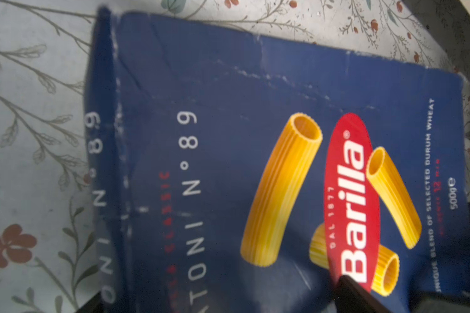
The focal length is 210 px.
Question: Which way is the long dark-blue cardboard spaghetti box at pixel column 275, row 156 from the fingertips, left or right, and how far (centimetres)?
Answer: 1.8 centimetres to the right

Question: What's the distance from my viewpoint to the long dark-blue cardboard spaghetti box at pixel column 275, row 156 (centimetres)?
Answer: 8.2 centimetres

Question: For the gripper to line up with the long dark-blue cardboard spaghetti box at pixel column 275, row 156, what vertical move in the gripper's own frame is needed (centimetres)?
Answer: 5.4 centimetres up

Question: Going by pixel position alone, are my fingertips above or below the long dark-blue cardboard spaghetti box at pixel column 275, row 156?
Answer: below

